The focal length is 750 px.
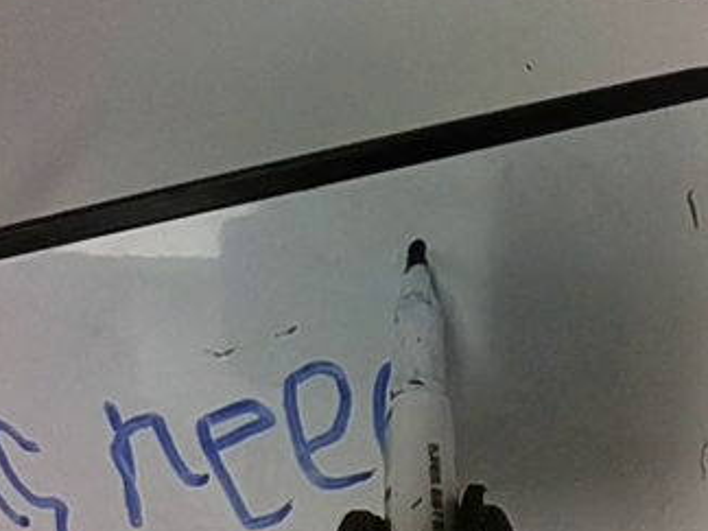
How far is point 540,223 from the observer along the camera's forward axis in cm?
13.1

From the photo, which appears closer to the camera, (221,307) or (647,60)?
(221,307)

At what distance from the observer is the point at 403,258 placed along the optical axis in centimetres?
13.3

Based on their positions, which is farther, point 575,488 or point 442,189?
point 575,488

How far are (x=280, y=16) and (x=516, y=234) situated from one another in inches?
16.52

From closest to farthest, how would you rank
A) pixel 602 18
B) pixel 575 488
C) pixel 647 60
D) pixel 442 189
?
1. pixel 442 189
2. pixel 575 488
3. pixel 647 60
4. pixel 602 18

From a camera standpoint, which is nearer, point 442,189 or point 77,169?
point 442,189

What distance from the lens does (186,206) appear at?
0.131 metres

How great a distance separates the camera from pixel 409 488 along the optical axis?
0.096 metres

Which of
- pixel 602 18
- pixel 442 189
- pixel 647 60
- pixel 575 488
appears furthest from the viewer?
pixel 602 18

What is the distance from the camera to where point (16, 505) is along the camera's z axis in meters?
0.154

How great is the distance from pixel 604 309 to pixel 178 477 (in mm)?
91

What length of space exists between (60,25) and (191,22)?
5.05 inches

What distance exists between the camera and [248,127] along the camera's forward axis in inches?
17.40

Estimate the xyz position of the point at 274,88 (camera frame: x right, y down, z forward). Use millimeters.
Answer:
(-51, -109, 459)

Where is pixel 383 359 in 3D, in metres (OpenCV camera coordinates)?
(0.005, 0.017, 0.140)

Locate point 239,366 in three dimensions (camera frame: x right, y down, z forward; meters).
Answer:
(-0.022, 0.019, 0.141)

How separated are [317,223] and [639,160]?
0.192ft

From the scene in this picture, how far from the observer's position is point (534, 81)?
42.3 cm

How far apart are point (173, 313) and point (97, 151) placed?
349 millimetres

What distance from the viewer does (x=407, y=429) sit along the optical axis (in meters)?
0.105

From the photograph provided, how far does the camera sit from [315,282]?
0.135 m

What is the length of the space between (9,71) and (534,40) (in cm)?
39.4
